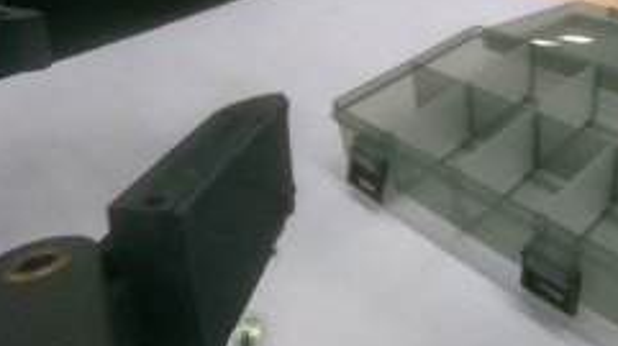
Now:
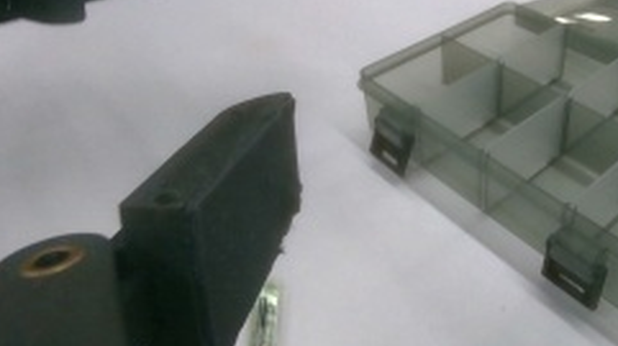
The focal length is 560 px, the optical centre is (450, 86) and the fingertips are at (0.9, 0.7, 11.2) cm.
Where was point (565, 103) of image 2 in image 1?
[534, 118]
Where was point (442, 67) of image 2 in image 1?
[414, 94]
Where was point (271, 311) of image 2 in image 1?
[253, 345]
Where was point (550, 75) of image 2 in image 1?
[521, 93]
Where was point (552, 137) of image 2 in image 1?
[524, 151]
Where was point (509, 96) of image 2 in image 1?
[481, 116]
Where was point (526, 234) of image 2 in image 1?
[504, 248]
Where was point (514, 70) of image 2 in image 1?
[485, 91]
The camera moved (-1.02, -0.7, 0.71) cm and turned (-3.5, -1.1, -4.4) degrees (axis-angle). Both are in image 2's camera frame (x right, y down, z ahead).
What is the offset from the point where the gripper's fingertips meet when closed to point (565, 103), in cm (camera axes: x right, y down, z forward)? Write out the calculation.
Same point in image 1: (534, 118)
Lens distortion: small
Without the rotation = (534, 118) rotated by (3.5, 1.1, 4.4) degrees = (543, 91)
Parallax in x = 543 − 565 = -22 px
Pixels from centre = 543 − 450 = 93 px
Depth = (focal length × move right − pixels from centre × move ahead) / parallax = (560 × (-1.02) − 93 × 0.71) / (-22) = (-571.2 − 66.03) / (-22) = -637.23 / (-22) = 29.0 cm
Right of the camera = (x − centre x) × depth / focal length = (565 − 450) × 29.0 / 560 = 6.0 cm
Down from the camera = (y − centre y) × depth / focal length = (103 − 86) × 29.0 / 560 = 0.9 cm
From the fingertips = (right, down, depth) − fingertips = (6.0, 0.9, 29.0) − (0.9, 0.7, 11.2) = (5.1, 0.2, 17.8) cm
Between the fingers? no
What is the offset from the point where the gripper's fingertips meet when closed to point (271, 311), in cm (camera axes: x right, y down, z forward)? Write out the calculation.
Same point in image 1: (253, 345)
Lens distortion: small
Without the rotation = (253, 345) rotated by (3.5, 1.1, 4.4) degrees = (252, 288)
Parallax in y = 288 − 311 = -23 px
Pixels from centre = 288 − 86 = 202 px
Depth = (focal length × move down − pixels from centre × move ahead) / parallax = (560 × (-0.7) − 202 × 0.71) / (-23) = (-392 − 143.42) / (-23) = -535.42 / (-23) = 23.3 cm
Right of the camera = (x − centre x) × depth / focal length = (271 − 450) × 23.3 / 560 = -7.4 cm
Down from the camera = (y − centre y) × depth / focal length = (311 − 86) × 23.3 / 560 = 9.4 cm
From the fingertips = (right, down, depth) − fingertips = (-7.4, 9.4, 23.3) − (0.9, 0.7, 11.2) = (-8.3, 8.7, 12.1) cm
Between the fingers? no
